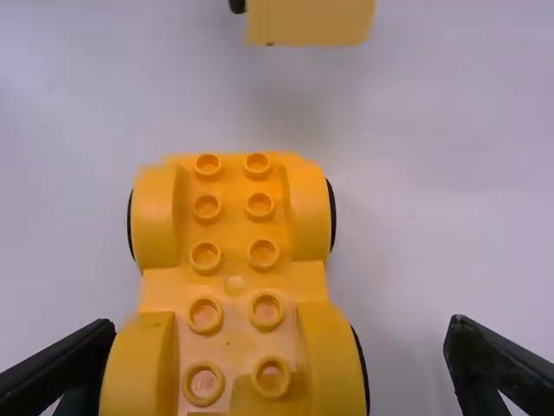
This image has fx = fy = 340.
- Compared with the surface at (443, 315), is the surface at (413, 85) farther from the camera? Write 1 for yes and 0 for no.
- 1
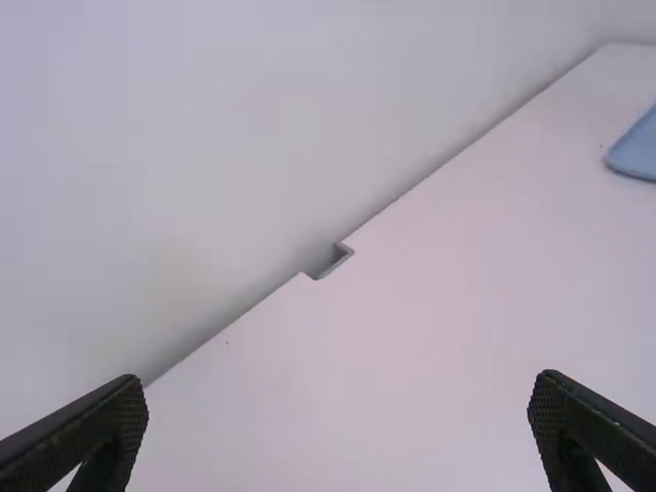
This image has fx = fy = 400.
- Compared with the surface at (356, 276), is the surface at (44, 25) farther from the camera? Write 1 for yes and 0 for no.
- 0
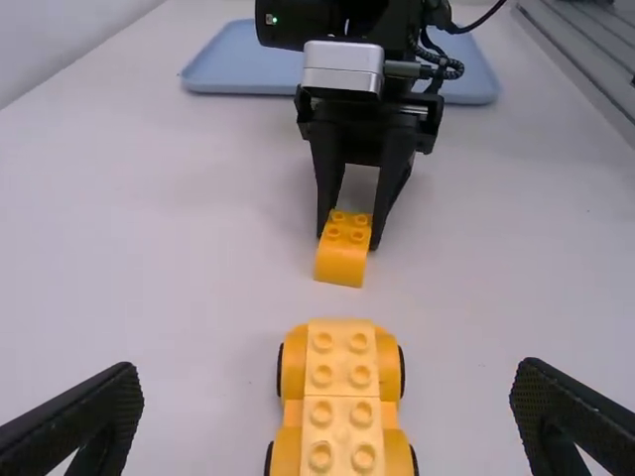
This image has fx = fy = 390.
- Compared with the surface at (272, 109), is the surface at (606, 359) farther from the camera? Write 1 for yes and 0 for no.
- 0
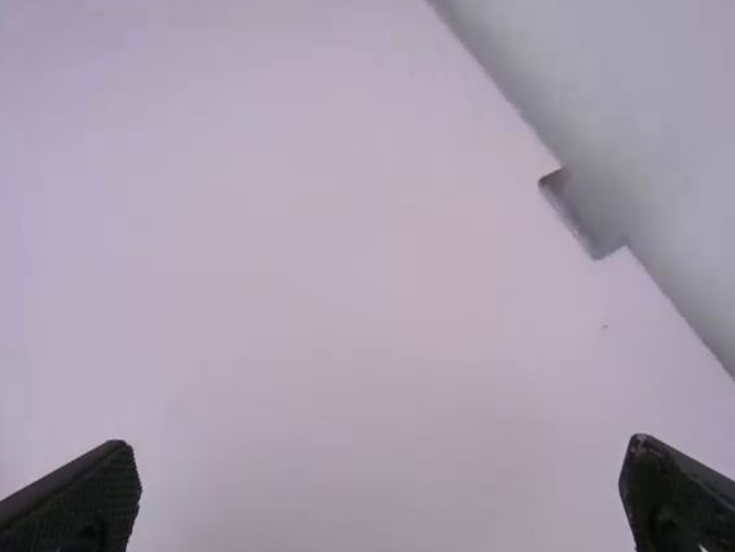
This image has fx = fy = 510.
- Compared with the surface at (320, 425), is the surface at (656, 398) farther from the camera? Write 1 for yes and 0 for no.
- 1
